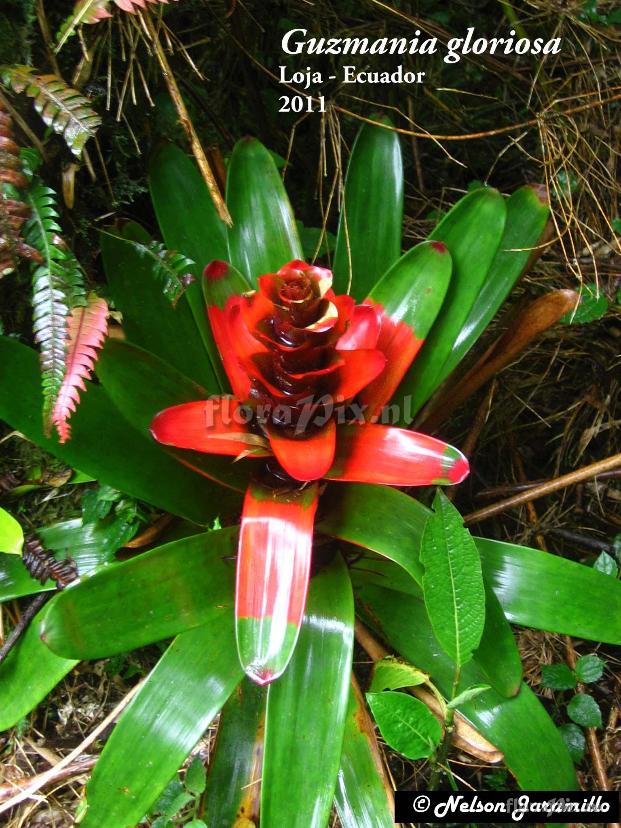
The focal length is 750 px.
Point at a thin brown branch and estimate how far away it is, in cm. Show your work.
Position in the image: (184, 118)
Edges: (143, 11), (229, 226)
Size in the image = √((229 - 143)² + (226 - 11)²) = 232 px
Real size ≈ 16.2 cm
Depth = focal length × real size / size in the image = 750 × 16.2 / 232 = 52.4 cm
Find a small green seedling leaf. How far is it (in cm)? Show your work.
Position in the image: (452, 581)
Edges: (439, 488), (462, 664)
Size in the image = √((462 - 439)² + (664 - 488)²) = 177 px
Real size ≈ 10.7 cm
Depth = focal length × real size / size in the image = 750 × 10.7 / 177 = 45.3 cm
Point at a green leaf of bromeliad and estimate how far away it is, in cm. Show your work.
Position in the image: (464, 285)
Edges: (406, 424), (489, 189)
Size in the image = √((489 - 406)² + (424 - 189)²) = 249 px
Real size ≈ 18.0 cm
Depth = focal length × real size / size in the image = 750 × 18.0 / 249 = 54.2 cm
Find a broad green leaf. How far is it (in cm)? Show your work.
Position in the image: (188, 229)
Edges: (170, 144), (215, 390)
Size in the image = √((215 - 170)² + (390 - 144)²) = 250 px
Real size ≈ 18.5 cm
Depth = focal length × real size / size in the image = 750 × 18.5 / 250 = 55.5 cm
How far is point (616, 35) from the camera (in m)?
0.691
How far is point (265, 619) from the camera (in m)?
0.435
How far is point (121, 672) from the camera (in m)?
0.600
